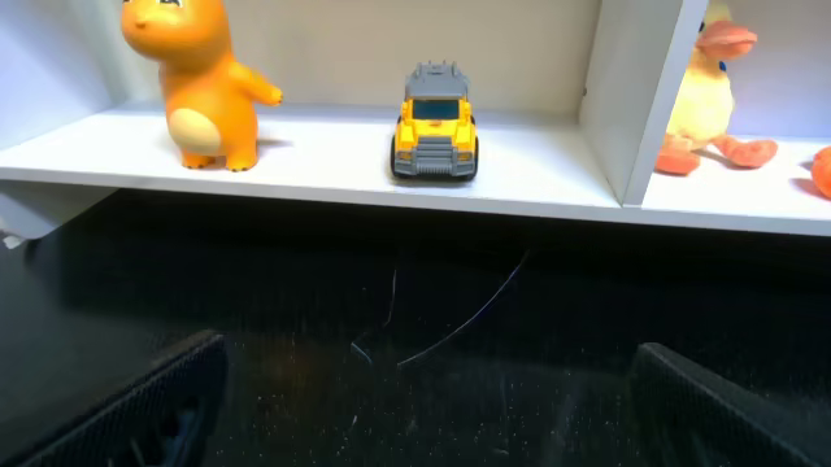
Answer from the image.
> If the left and right halves of the photo were swapped, would the yellow plush duck end up in the left half?
Yes.
> After a horizontal flip of the image, would the yellow toy truck sit on the left side of the yellow plush duck?
No.
